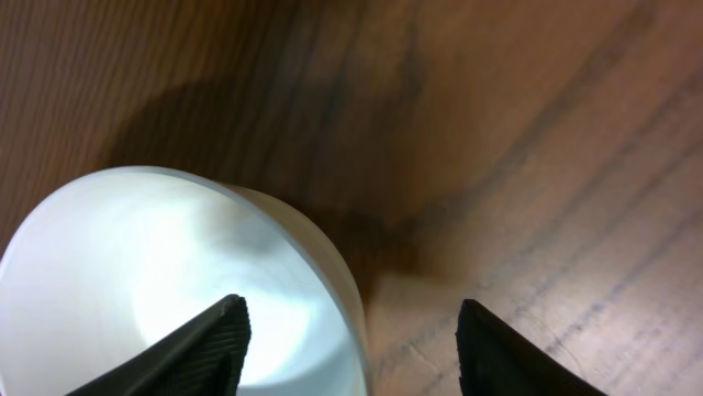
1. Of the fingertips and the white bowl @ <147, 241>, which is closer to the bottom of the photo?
the fingertips
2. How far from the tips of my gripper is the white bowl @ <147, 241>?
3.4 inches
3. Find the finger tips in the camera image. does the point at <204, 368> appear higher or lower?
lower
